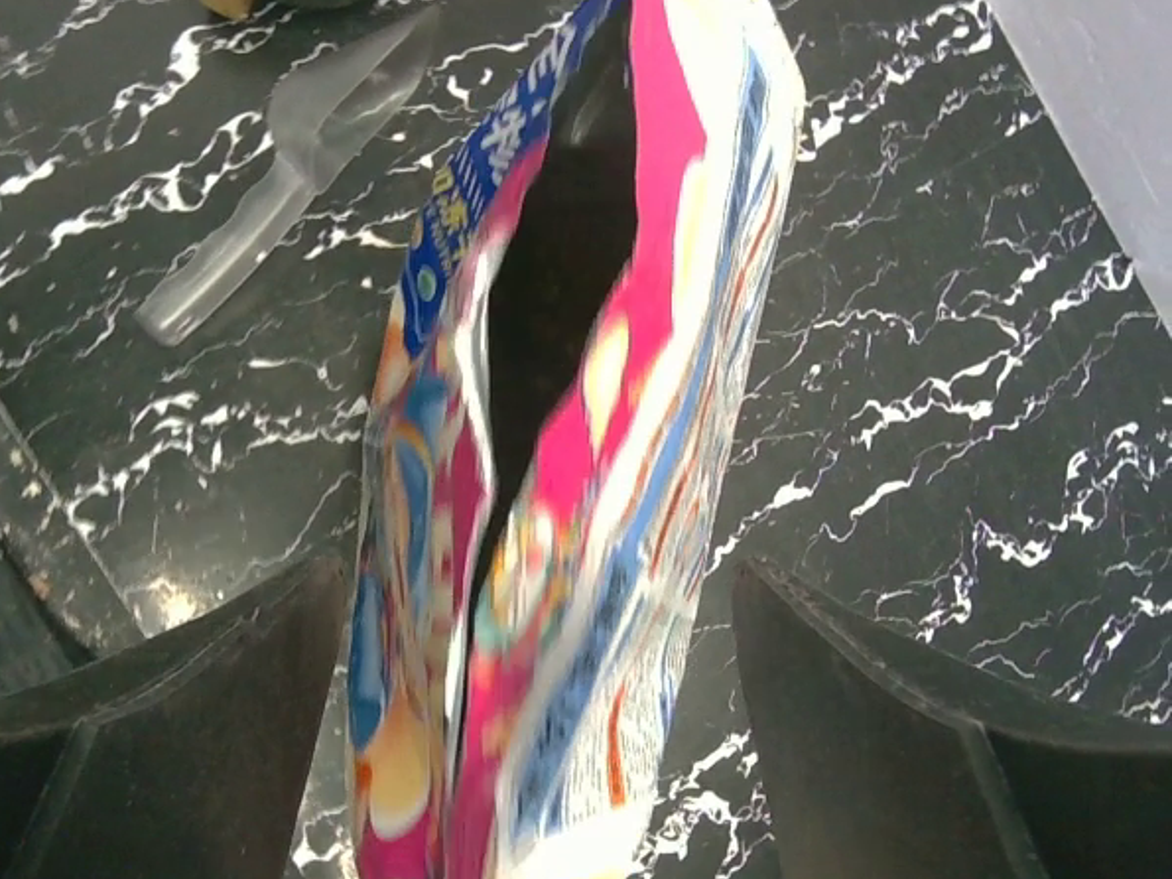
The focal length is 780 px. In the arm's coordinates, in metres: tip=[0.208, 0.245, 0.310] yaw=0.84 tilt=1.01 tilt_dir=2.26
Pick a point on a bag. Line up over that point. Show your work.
Bag: pixel (623, 302)
Spot straight below the gripper: (535, 569)
Offset right in the image ≈ 0.015 m
Offset up in the image ≈ 0.051 m
Image right, in the arm's axes = (cos(yaw), sin(yaw)) = (cos(0.84), sin(0.84)) = (0.667, 0.745)
Image up, in the arm's axes = (-sin(yaw), cos(yaw)) = (-0.745, 0.667)
Move = offset right * image right + offset up * image up = 0.015 * (0.667, 0.745) + 0.051 * (-0.745, 0.667) = (-0.028, 0.045) m
Goal = tip + move = (0.208, 0.245) + (-0.028, 0.045) = (0.180, 0.290) m
Distance to move = sqrt((-0.028)^2 + 0.045^2) = 0.053 m
Lined up to begin with (within 0.02 m)? 0.053 >= 0.02, so no
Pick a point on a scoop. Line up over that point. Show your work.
Scoop: pixel (333, 103)
Spot straight below the gripper: (535, 569)
Offset right in the image ≈ -0.052 m
Offset up in the image ≈ 0.238 m
Image right, in the arm's axes = (cos(yaw), sin(yaw)) = (cos(0.84), sin(0.84)) = (0.667, 0.745)
Image up, in the arm's axes = (-sin(yaw), cos(yaw)) = (-0.745, 0.667)
Move = offset right * image right + offset up * image up = -0.052 * (0.667, 0.745) + 0.238 * (-0.745, 0.667) = (-0.212, 0.120) m
Goal = tip + move = (0.208, 0.245) + (-0.212, 0.120) = (-0.004, 0.365) m
Distance to move = sqrt((-0.212)^2 + 0.120^2) = 0.244 m
Lined up to begin with (within 0.02 m)? 0.244 >= 0.02, so no
